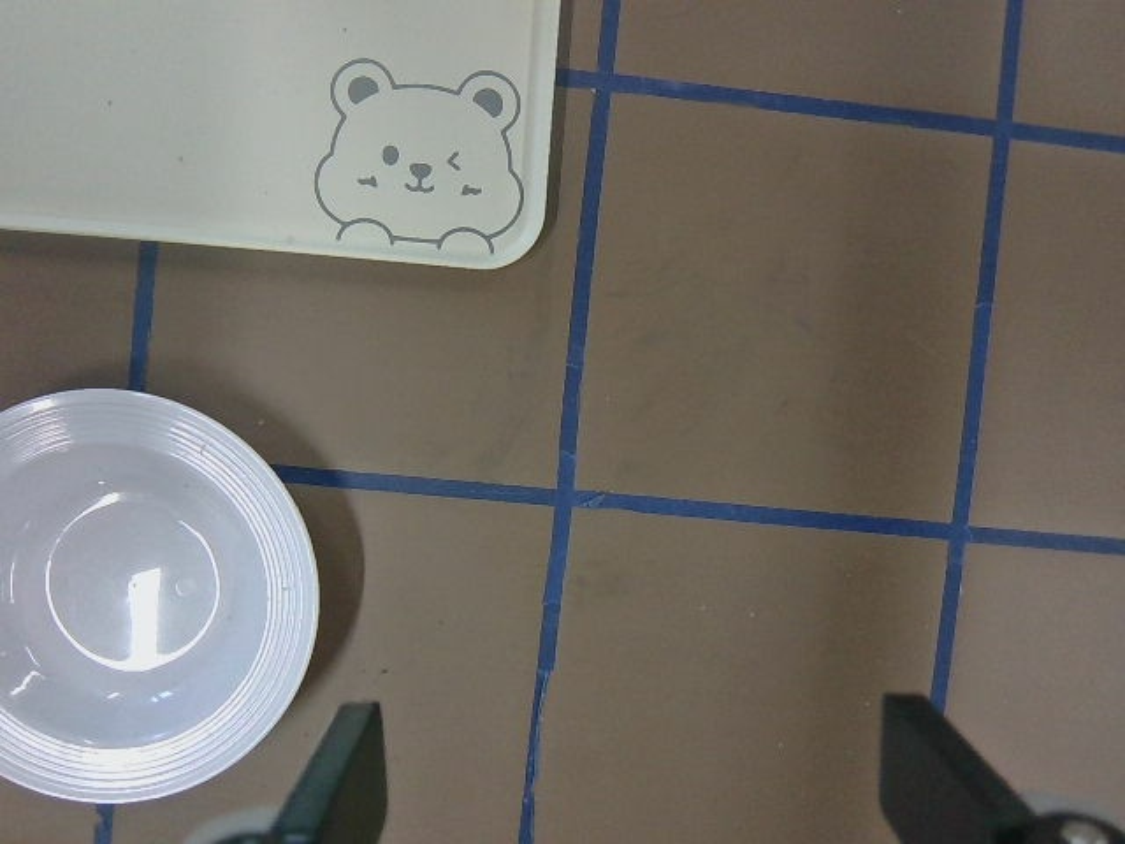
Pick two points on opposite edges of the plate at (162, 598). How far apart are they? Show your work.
True size ~ 21.8 cm
Opposite edges: (159, 398), (159, 795)
Size in pixels = 795 - 398 = 397 px
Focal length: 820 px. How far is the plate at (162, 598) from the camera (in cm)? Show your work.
Distance from the camera = focal length * true size / size in pixels = 820 * 21.8 / 397 = 45.0 cm
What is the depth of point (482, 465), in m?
0.473
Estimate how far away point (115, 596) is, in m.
0.460
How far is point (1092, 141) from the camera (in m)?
0.481
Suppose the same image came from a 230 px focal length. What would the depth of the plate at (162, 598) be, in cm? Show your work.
Distance from the camera = focal length * true size / size in pixels = 230 * 21.8 / 397 = 12.6 cm
